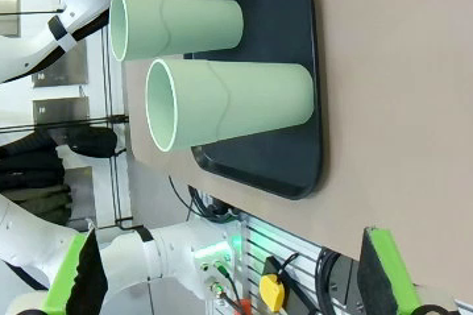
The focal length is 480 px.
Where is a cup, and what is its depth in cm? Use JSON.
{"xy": [199, 100], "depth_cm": 41.6}
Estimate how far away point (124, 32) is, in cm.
53.1
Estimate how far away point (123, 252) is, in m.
0.928
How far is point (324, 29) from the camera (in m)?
0.465
